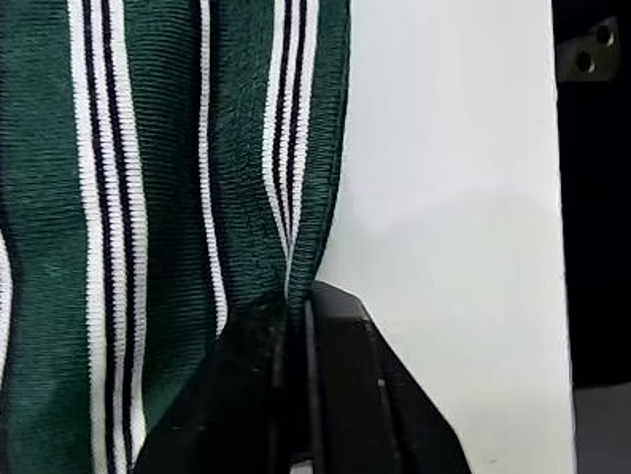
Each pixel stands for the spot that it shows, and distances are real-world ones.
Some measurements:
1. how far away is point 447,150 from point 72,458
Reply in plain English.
The real-world distance between point 72,458 and point 447,150 is approximately 4.2 inches.
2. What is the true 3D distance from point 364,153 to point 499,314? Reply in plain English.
Straight-line distance, point 364,153 to point 499,314: 2.0 inches.
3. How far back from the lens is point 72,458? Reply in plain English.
The distance from the camera to point 72,458 is 3.4 inches.
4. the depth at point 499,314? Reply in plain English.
The range from the camera to point 499,314 is 4.8 inches.
